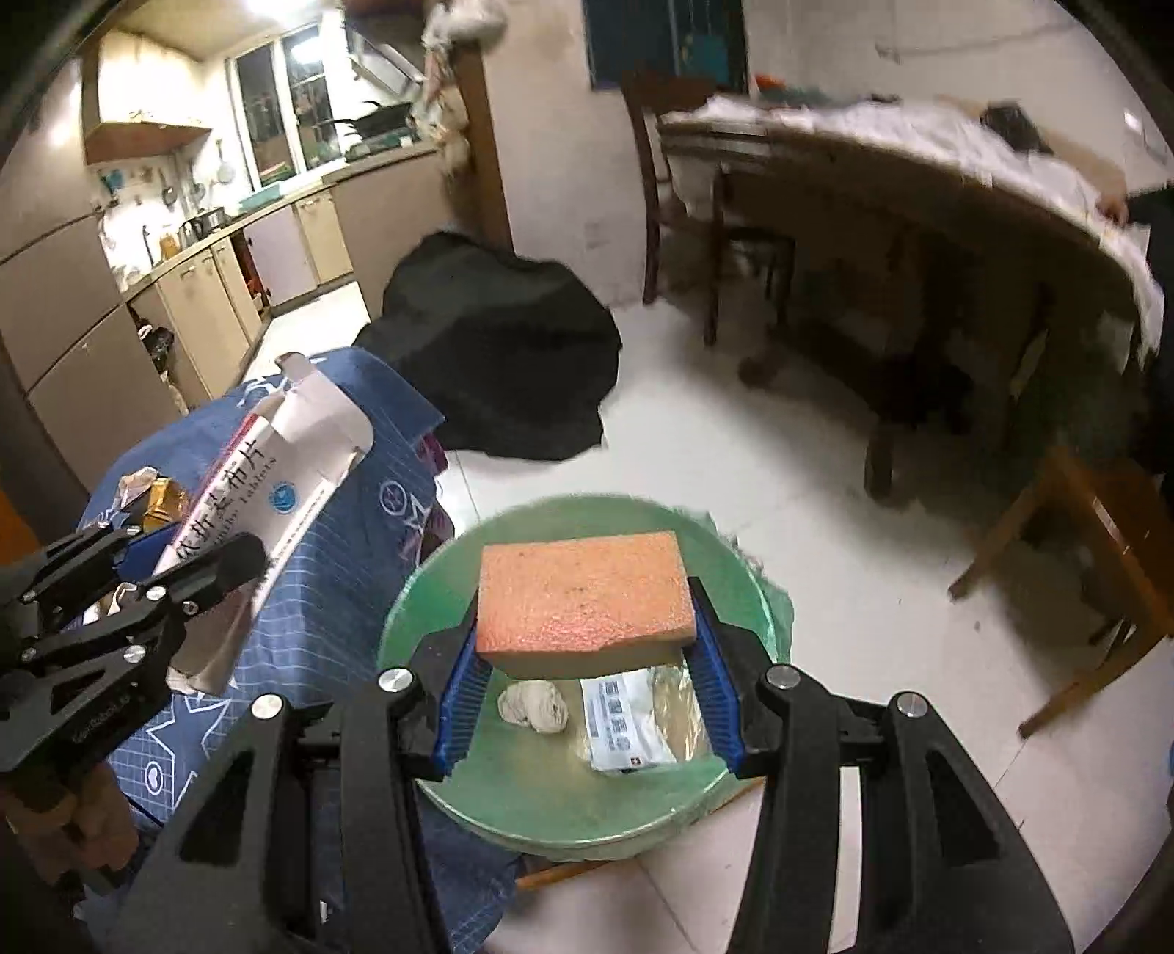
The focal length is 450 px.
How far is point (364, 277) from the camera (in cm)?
144.0
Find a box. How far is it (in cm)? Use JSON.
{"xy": [271, 477], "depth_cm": 12.5}
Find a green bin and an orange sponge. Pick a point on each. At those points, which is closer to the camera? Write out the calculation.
Green bin: pixel (513, 800), depth ~ 23.5 cm
Orange sponge: pixel (583, 594), depth ~ 9.7 cm
Compare the depths: 9.7 < 23.5
Answer: orange sponge
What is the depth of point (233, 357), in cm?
171.4
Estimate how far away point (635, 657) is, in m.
0.095
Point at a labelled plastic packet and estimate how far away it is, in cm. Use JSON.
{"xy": [624, 719], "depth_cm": 30.6}
